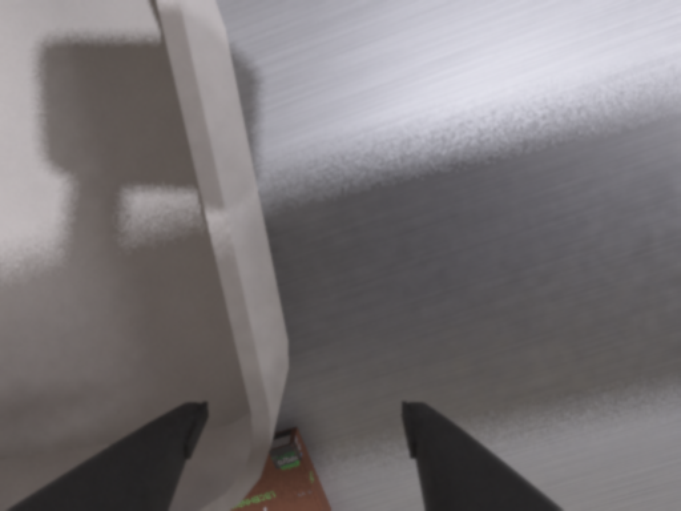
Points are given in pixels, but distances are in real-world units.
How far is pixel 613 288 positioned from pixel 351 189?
0.296ft

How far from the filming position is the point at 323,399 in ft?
0.537

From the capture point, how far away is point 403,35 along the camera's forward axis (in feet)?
0.444

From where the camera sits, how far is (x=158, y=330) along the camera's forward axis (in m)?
0.154

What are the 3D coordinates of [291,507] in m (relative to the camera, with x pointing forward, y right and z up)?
(0.163, -0.017, -0.086)

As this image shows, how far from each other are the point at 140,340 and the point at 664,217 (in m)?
0.170

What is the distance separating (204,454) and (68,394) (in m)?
0.052

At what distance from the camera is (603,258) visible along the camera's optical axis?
0.496ft

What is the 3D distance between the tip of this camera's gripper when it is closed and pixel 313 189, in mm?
64

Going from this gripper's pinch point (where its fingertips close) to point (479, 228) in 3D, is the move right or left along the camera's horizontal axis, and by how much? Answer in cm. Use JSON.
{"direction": "right", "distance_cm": 5.2}

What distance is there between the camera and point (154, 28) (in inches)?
5.20

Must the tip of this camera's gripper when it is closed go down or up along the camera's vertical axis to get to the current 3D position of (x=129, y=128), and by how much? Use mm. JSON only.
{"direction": "up", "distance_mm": 76}

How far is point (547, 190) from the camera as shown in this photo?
0.146m

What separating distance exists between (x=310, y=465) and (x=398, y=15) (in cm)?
14.7

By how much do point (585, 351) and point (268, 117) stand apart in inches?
5.02

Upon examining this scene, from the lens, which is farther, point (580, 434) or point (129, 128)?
point (580, 434)

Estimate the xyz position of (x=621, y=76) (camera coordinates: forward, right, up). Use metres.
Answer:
(0.138, 0.081, 0.052)

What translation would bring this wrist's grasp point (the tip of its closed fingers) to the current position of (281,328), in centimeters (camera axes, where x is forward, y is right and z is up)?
(2.9, -1.0, 1.6)

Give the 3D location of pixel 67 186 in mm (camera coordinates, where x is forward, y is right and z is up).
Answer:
(143, -82, 21)

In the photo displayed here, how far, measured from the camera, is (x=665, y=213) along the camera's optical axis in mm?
148

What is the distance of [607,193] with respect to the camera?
146 mm

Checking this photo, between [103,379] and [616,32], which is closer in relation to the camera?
[616,32]

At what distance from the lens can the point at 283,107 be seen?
140 mm

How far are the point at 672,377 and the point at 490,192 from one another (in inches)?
3.58
